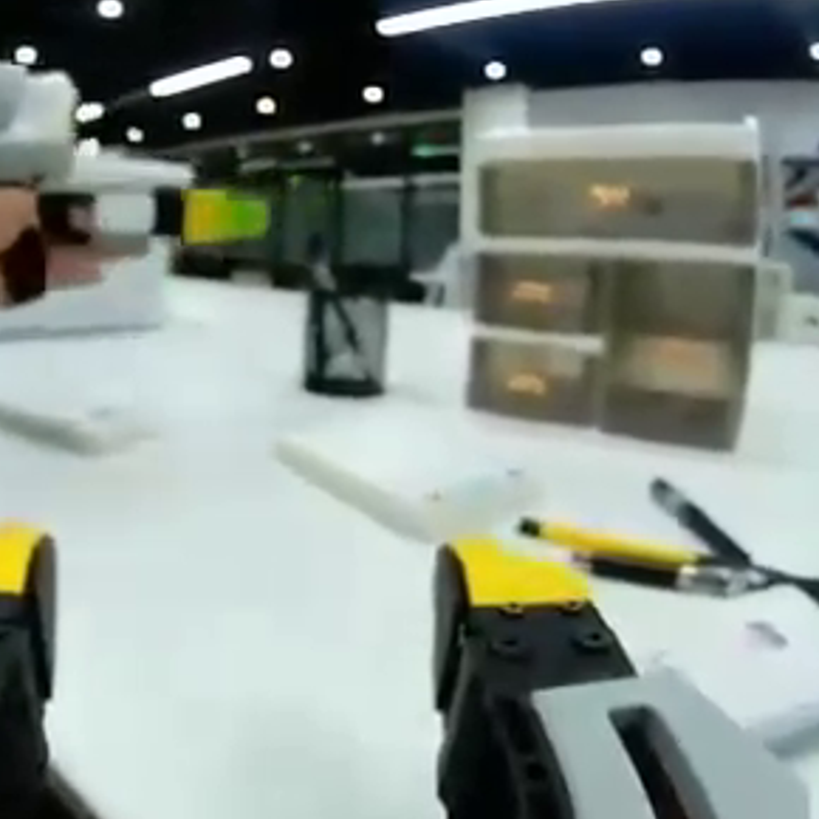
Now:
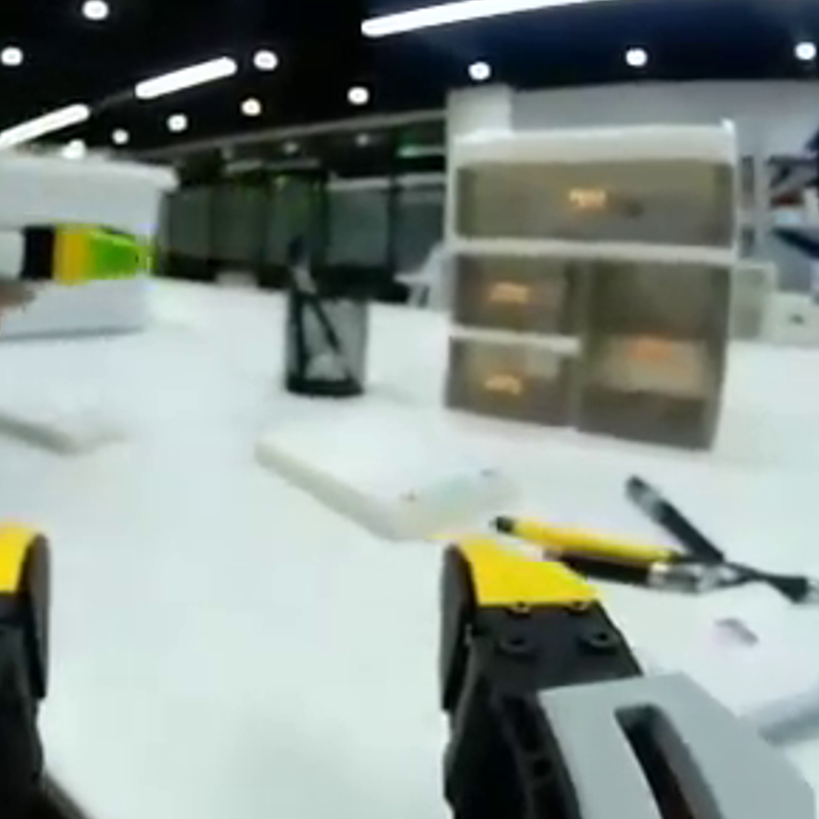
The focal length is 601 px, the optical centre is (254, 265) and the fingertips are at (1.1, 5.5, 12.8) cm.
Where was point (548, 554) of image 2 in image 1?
[576, 557]
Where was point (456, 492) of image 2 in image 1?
[481, 492]
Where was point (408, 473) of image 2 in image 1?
[431, 472]
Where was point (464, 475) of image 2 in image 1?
[489, 475]
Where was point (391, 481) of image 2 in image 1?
[414, 481]
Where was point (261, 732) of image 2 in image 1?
[268, 730]
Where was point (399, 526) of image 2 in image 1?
[424, 526]
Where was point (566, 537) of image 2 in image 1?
[594, 540]
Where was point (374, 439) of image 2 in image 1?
[396, 438]
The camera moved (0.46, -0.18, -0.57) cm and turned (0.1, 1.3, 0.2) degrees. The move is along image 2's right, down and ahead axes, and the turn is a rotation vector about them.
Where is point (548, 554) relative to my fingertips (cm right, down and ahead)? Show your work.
Match in image 1: (576, 557)
Lens distortion: too large to triangulate
Depth ≈ 22.6 cm
Right of the camera ≈ 13.3 cm
Down from the camera ≈ 13.1 cm
Offset = (right, down, depth) − fingertips = (13.3, 13.1, 22.6) − (1.1, 5.5, 12.8) = (12.2, 7.6, 9.8) cm
Between the fingers? no
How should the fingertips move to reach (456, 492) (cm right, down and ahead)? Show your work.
Match in image 1: (481, 492)
Lens distortion: too large to triangulate
Depth ≈ 27.8 cm
Right of the camera ≈ 10.3 cm
Down from the camera ≈ 11.6 cm
Offset = (right, down, depth) − fingertips = (10.3, 11.6, 27.8) − (1.1, 5.5, 12.8) = (9.2, 6.1, 15.0) cm
Between the fingers? no
